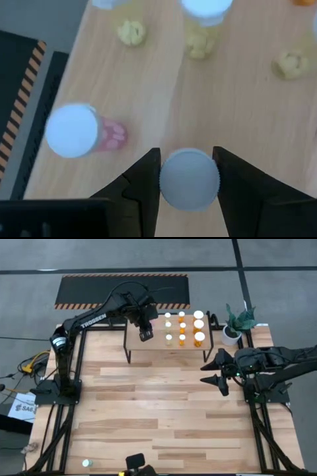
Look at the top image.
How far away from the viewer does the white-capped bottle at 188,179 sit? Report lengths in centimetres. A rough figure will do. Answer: 9 centimetres
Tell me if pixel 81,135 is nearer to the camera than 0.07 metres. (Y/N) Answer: N
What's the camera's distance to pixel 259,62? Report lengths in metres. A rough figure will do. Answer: 0.16 metres
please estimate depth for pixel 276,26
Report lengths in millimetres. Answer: 159 millimetres
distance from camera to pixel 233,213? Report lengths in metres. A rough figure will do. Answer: 0.08 metres
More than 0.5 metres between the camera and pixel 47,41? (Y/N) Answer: Y
